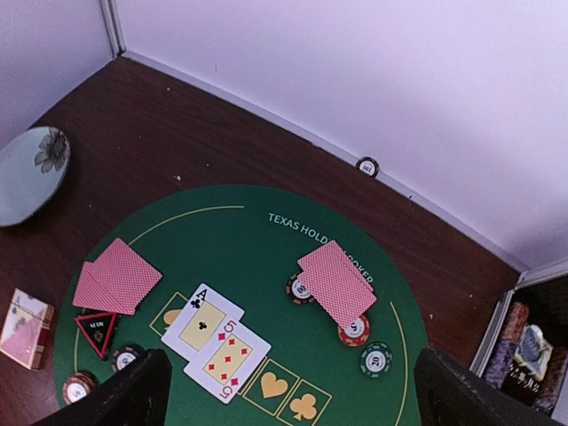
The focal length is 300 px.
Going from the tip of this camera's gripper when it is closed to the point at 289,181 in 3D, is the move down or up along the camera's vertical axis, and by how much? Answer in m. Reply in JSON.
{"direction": "up", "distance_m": 0.098}

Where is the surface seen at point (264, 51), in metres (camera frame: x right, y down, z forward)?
(-0.038, -0.250, 0.429)

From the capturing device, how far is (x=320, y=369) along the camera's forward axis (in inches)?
12.58

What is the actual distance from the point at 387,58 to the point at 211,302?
375 millimetres

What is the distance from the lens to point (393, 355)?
0.34 meters

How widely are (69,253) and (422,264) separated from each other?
1.656 ft

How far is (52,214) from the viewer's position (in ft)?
1.17

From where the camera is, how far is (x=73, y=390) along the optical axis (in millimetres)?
241

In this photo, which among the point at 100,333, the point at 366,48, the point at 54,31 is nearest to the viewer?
the point at 100,333

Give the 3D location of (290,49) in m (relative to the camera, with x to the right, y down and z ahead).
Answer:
(0.003, -0.240, 0.404)

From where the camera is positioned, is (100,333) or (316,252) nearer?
(100,333)

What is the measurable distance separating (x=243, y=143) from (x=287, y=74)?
5.19 inches

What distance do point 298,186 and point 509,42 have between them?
13.56 inches

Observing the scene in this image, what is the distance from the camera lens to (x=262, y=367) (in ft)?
1.02

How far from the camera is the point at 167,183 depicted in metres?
0.41

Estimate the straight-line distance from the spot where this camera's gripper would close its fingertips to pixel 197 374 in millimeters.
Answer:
263

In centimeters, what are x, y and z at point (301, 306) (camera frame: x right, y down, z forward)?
(1.6, 11.6, 35.4)

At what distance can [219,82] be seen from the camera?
53.2 centimetres

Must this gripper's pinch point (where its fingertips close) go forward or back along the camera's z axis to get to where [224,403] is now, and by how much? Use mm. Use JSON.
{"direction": "forward", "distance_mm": 193}

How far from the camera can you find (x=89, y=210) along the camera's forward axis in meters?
0.37

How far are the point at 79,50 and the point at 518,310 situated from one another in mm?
969

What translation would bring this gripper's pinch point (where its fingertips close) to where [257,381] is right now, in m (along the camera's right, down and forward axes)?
(-0.036, 0.139, 0.212)

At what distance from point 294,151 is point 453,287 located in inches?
12.91

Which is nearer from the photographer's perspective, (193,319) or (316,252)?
(193,319)

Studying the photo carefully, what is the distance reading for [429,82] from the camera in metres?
0.33

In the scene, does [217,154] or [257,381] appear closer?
[257,381]

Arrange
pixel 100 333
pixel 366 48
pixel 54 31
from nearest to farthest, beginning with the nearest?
pixel 100 333
pixel 366 48
pixel 54 31
